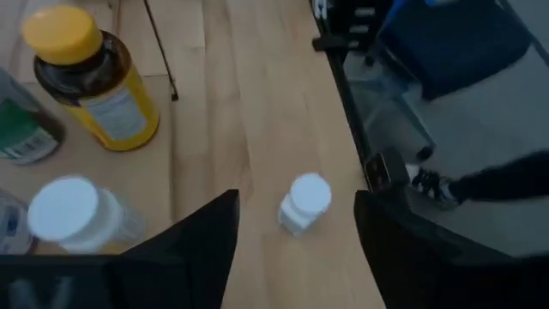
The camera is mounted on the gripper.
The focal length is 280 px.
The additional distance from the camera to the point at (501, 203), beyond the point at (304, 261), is 36 inches.
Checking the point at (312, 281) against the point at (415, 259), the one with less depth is the point at (415, 259).
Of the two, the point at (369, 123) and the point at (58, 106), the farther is the point at (369, 123).
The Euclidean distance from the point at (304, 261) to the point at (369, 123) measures 45 inches.
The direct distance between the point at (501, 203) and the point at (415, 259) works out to 60 inches.
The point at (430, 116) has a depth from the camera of 56 inches.
